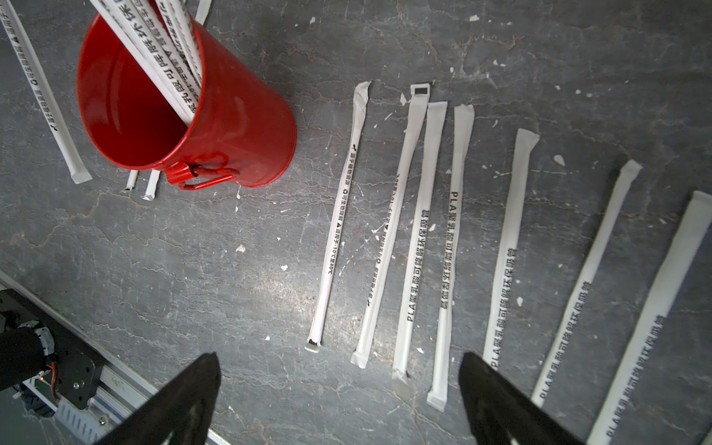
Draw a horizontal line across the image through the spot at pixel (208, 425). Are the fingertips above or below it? The fingertips appear above the spot at pixel (208, 425) in the image.
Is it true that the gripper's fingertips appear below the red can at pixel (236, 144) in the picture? Yes.
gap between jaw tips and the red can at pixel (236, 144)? Estimated at 14.2 centimetres.
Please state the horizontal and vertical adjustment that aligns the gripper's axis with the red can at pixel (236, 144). You'd move 7.3 centimetres to the left and 5.7 centimetres up.
